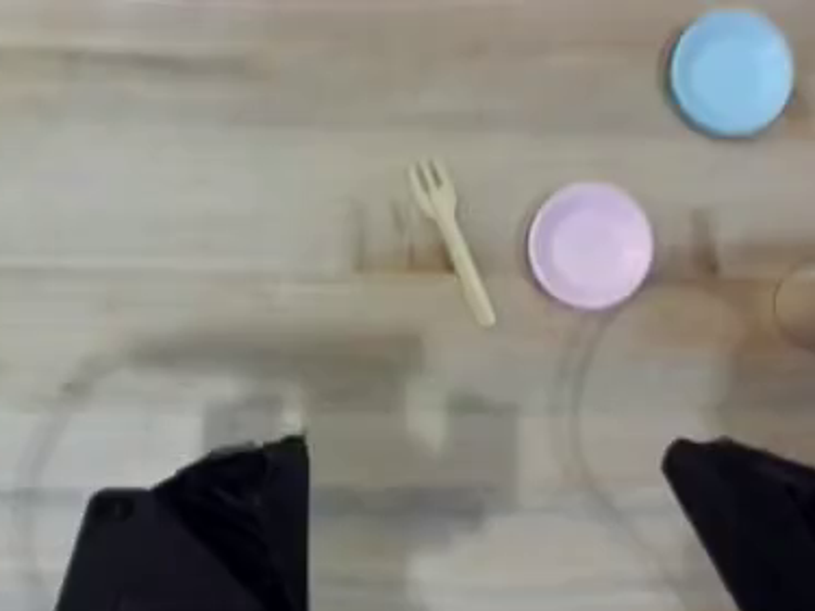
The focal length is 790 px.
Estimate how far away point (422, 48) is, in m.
0.502
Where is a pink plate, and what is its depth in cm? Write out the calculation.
Location: (587, 235)
Endpoints: (529, 245), (653, 245)
Size in pixels = 653 − 529 = 124 px
Actual size ≈ 7.9 cm
Distance = focal length × actual size / size in pixels = 790 × 7.9 / 124 = 50.3 cm
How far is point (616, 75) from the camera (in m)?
0.509
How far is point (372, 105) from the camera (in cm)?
50.0
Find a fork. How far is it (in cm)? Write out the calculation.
Location: (433, 188)
Endpoints: (419, 161), (495, 313)
Size in pixels = √((495 − 419)² + (313 − 161)²) = 170 px
Actual size ≈ 10.7 cm
Distance = focal length × actual size / size in pixels = 790 × 10.7 / 170 = 49.7 cm
